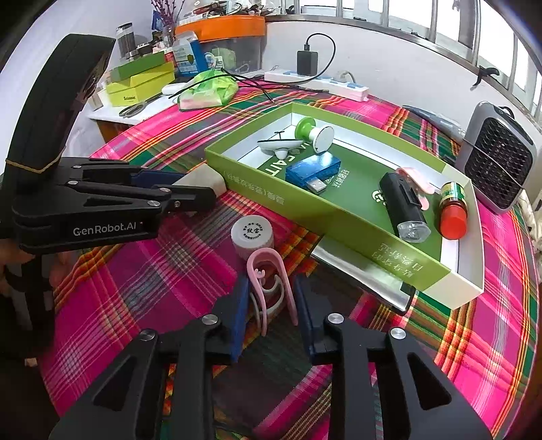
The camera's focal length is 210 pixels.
* **the black torch at (x=403, y=210) or point (x=383, y=101) farther away:** point (x=383, y=101)
* **the green box at (x=305, y=210) camera distance:** 136 mm
* **farther item, the pink clip at (x=268, y=281) vs the blue USB reader at (x=312, y=171):** the blue USB reader
* **camera range to the small white jar at (x=252, y=235):** 128 mm
